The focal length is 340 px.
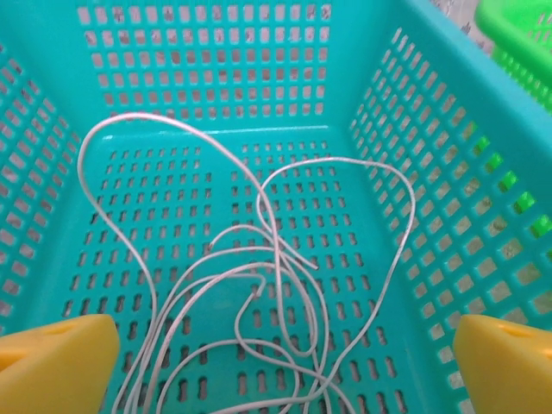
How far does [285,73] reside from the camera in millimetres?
252

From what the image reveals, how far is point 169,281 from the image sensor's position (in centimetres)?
18.8

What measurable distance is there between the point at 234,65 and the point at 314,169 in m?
0.095

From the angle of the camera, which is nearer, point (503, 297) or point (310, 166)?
point (503, 297)

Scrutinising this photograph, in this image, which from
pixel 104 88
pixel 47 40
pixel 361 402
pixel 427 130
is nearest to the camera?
pixel 361 402

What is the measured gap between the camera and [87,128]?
252 mm

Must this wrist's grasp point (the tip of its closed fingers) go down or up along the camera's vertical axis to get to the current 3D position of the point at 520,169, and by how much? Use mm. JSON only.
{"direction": "up", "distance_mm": 49}

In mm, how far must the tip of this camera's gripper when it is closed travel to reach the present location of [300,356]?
80

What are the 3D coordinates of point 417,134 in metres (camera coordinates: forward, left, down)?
(0.176, -0.072, -0.038)

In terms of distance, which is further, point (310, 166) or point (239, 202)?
point (310, 166)

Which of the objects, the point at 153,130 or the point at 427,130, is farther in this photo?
the point at 153,130

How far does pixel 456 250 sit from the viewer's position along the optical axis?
0.147 metres

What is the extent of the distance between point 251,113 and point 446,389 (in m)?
0.219

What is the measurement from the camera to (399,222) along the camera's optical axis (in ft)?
0.623

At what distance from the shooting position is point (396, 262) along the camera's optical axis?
0.618 ft

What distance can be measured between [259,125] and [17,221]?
0.173 meters

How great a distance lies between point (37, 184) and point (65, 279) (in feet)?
0.203

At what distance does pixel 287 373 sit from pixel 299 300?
0.037m

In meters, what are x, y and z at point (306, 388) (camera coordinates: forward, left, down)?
(0.155, -0.012, 0.084)

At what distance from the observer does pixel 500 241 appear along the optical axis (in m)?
0.127

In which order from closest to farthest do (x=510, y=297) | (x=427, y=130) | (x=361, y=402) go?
1. (x=510, y=297)
2. (x=361, y=402)
3. (x=427, y=130)

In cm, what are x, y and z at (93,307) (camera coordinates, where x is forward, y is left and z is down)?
(17.7, 9.8, 5.3)

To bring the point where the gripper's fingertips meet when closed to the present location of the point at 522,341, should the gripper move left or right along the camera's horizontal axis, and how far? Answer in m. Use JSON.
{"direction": "right", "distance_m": 0.051}

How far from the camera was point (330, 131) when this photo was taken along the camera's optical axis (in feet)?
0.898

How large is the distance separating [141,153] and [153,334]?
0.142 meters

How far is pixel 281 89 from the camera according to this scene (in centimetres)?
26.0

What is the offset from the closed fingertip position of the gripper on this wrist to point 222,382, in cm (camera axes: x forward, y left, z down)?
(6.3, 2.8, 4.6)
